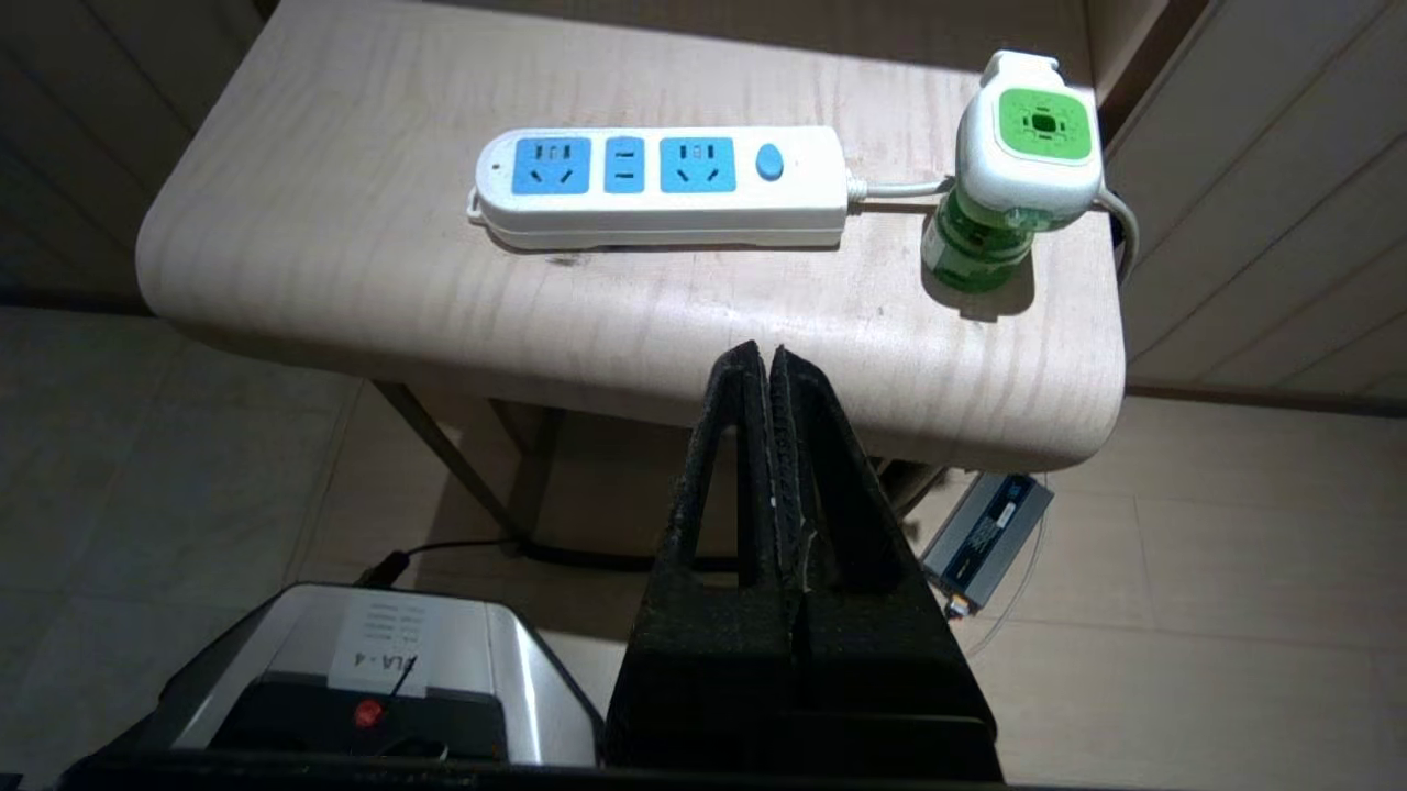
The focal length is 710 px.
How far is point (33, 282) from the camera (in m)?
1.15
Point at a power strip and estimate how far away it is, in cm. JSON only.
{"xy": [672, 185], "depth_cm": 32.6}
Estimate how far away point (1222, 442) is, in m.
1.18
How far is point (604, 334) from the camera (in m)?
0.34
